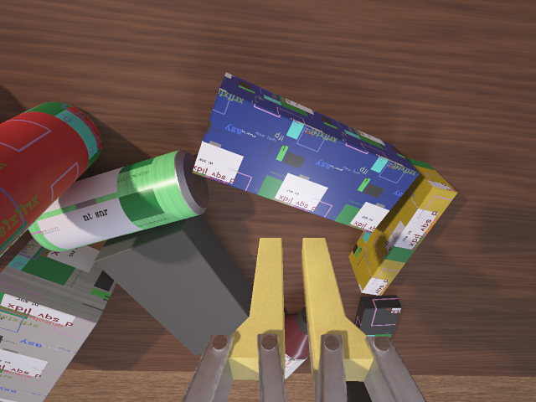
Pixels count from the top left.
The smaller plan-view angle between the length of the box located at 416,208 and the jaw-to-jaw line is 74°.
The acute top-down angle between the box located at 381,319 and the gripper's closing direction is 89°.
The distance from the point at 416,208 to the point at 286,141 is 11.9 cm.
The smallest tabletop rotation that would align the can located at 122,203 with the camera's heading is 76°.
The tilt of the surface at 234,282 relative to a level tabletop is 90°.
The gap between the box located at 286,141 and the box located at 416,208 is 1.6 cm.
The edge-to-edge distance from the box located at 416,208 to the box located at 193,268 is 11.7 cm.
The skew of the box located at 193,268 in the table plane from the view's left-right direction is 68°.
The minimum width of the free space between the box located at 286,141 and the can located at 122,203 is 0.8 cm.
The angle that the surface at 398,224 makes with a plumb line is 0°.
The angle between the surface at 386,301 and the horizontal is 90°.
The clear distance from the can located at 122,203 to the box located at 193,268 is 0.3 cm.
